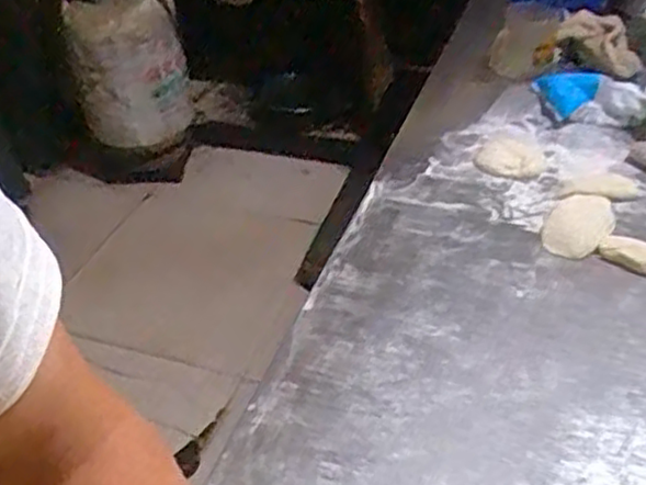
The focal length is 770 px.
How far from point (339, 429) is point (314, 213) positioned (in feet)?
5.525

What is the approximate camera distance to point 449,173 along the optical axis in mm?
1002

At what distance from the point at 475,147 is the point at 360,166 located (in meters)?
1.263

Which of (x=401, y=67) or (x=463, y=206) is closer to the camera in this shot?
(x=463, y=206)

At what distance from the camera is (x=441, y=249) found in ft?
2.953

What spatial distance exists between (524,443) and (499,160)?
1.419ft

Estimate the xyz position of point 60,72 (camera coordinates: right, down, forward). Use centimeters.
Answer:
(-84.2, -54.5, 248.3)

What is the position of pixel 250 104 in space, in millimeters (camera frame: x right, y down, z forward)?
(-250, -475, 2670)

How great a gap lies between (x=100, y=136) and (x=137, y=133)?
0.496 feet

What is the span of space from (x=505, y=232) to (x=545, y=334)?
0.162 metres

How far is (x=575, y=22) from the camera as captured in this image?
1.153 meters

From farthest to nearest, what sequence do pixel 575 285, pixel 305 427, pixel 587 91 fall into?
1. pixel 587 91
2. pixel 575 285
3. pixel 305 427

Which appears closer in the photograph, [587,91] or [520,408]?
[520,408]

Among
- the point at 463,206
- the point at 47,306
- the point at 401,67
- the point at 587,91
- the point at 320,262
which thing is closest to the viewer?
the point at 47,306

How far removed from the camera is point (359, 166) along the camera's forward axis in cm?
230.1

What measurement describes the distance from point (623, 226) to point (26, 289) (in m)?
0.742

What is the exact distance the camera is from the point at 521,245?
2.887 ft

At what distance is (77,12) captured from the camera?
7.593ft

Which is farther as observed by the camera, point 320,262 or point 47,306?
point 320,262

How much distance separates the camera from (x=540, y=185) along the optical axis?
94.5cm

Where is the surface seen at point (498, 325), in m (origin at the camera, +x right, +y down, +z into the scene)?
(0.181, 0.085, 0.796)

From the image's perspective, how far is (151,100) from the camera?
2.341 m

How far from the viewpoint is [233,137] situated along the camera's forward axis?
2739 mm
